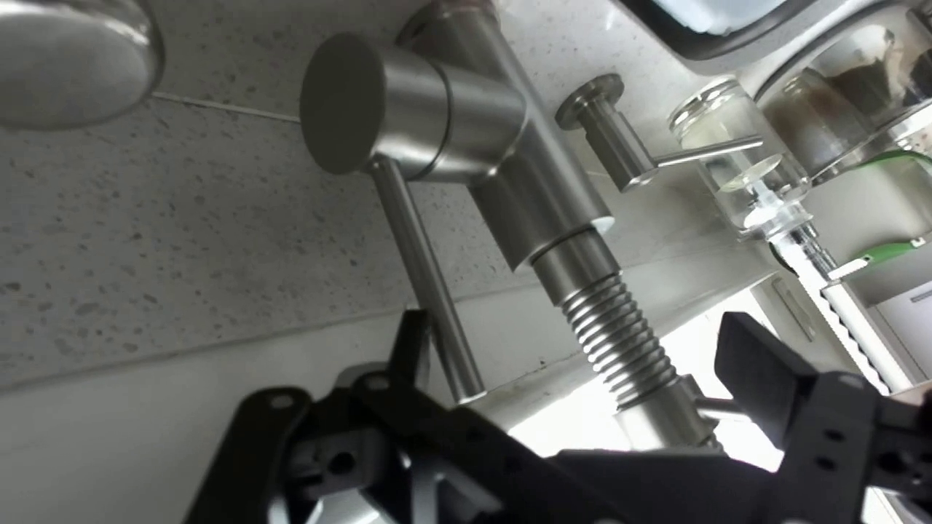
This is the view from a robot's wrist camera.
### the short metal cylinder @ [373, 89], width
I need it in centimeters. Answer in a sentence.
Side to side, the width of the short metal cylinder @ [373, 89] is about 3.4 cm.

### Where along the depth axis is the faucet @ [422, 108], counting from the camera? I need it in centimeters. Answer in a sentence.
The estimated depth of the faucet @ [422, 108] from the camera is 17.3 cm.

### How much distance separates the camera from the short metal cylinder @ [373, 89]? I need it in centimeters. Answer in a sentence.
The estimated depth of the short metal cylinder @ [373, 89] from the camera is 16.3 cm.

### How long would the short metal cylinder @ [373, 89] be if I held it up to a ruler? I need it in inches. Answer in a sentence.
Physically, the short metal cylinder @ [373, 89] is about 2.0 in in length.

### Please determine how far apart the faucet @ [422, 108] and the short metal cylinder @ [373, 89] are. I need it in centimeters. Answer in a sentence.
A straight line from the faucet @ [422, 108] to the short metal cylinder @ [373, 89] would be 1.7 cm long.

